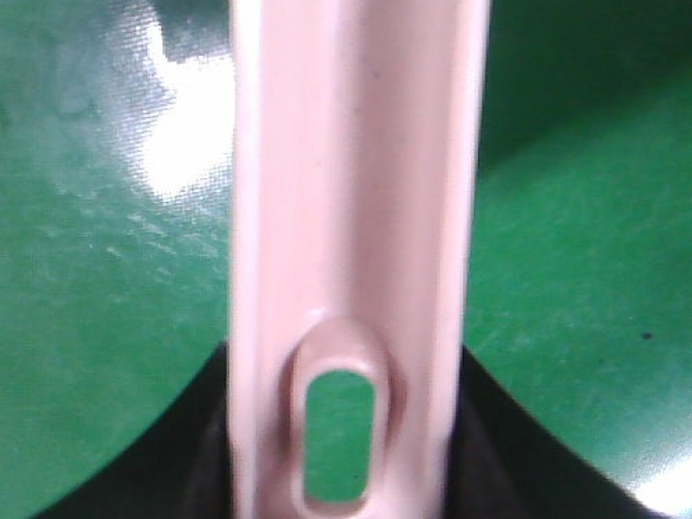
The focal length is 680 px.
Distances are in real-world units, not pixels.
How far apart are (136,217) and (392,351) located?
0.101 m

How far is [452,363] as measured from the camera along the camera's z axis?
9.6 cm

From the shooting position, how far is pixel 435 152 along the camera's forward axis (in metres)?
0.098

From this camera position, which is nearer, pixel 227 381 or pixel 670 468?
pixel 227 381

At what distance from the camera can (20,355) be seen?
212 mm

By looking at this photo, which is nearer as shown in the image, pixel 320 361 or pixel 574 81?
pixel 320 361

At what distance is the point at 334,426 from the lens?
20.7 centimetres

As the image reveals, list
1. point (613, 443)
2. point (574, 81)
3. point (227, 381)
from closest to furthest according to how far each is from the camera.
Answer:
point (227, 381) → point (574, 81) → point (613, 443)

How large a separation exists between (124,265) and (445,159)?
0.403 ft

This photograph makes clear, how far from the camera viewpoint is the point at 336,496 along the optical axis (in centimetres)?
21.2

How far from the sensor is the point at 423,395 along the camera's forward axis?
0.096 m

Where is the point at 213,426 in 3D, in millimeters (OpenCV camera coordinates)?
(-16, 21, 87)

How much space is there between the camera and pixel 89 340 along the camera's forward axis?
20.6 cm

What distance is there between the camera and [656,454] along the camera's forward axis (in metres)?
0.218

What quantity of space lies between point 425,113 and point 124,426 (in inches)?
6.50

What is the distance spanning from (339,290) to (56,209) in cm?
10.4

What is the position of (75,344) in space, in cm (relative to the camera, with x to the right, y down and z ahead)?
(-8.1, 2.5, 20.7)

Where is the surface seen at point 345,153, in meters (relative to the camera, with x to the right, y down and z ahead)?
(0.000, -0.018, 0.114)

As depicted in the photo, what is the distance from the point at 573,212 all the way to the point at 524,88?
3.7 cm

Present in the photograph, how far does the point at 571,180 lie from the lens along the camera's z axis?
0.565 feet

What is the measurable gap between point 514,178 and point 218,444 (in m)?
0.114

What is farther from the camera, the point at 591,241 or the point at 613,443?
the point at 613,443

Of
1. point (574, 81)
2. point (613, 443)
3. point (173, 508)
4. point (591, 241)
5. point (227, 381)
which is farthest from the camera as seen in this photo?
point (613, 443)
